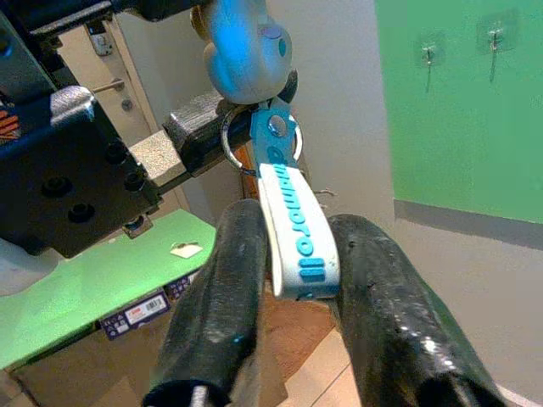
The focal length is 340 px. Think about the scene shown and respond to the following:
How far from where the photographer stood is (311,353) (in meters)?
1.079

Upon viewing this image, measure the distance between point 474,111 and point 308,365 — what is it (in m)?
0.842

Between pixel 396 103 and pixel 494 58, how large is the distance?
0.590ft

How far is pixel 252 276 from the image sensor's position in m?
0.066

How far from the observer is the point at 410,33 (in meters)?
0.586

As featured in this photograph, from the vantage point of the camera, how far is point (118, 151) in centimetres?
10.3

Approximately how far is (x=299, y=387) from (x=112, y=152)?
1.059 meters

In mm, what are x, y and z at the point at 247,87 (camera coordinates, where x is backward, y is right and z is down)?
(-110, -7, -36)

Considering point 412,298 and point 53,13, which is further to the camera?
point 53,13

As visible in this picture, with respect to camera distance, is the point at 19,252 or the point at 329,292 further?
the point at 19,252

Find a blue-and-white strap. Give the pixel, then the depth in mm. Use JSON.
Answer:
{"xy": [294, 231], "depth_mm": 82}

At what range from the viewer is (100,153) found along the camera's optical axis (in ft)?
0.321

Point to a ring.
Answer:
(239, 147)

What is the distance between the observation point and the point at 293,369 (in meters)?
1.045

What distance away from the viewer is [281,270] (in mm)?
75

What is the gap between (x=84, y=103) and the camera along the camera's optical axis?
94 millimetres

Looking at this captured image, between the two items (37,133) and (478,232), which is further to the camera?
(478,232)

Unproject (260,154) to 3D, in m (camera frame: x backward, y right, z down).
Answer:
(-0.105, -0.003, -0.014)
